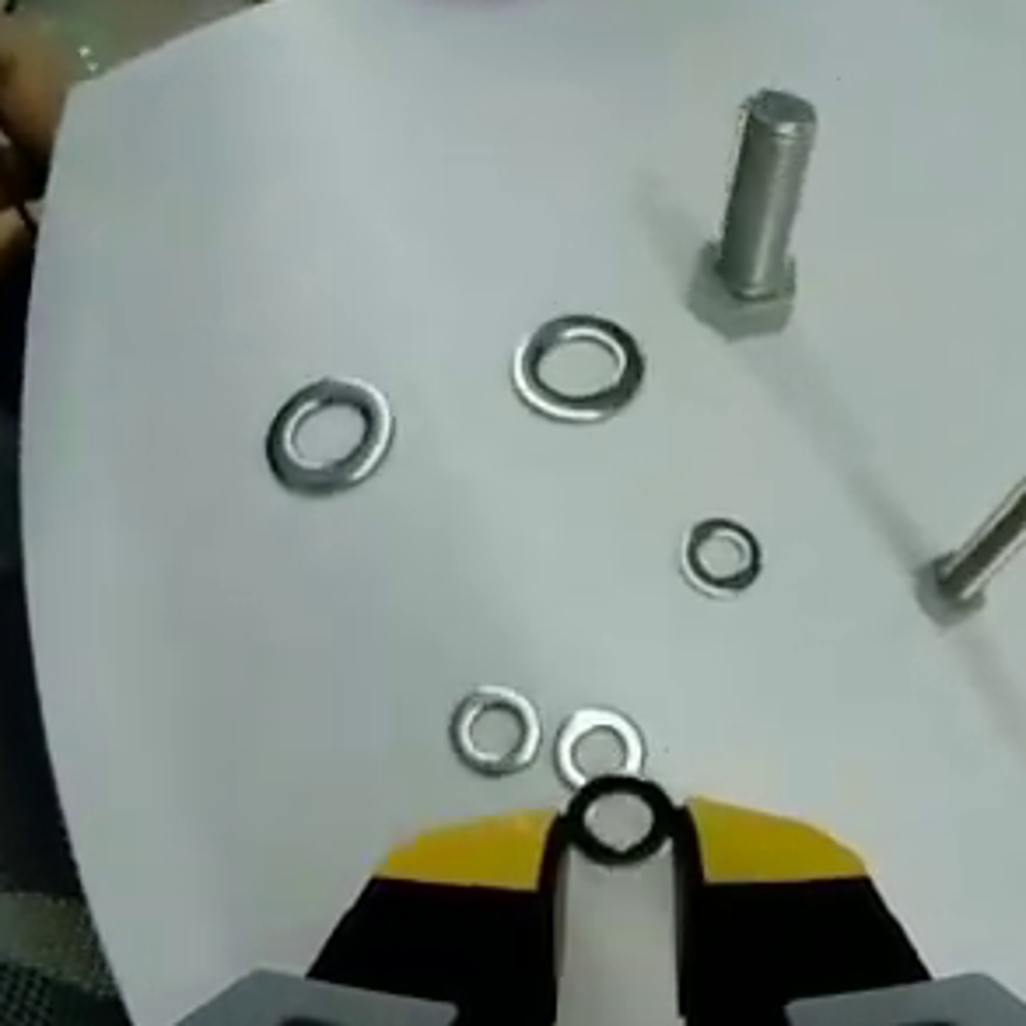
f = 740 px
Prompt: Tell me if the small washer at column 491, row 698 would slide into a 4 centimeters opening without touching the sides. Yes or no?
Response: Yes

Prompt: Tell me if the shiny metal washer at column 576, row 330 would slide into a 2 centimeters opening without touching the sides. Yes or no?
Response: No

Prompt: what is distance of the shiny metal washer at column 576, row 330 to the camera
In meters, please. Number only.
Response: 0.209

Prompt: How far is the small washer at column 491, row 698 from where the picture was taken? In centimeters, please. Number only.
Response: 15.6

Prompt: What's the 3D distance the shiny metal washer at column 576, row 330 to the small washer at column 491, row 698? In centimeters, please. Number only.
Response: 10.6

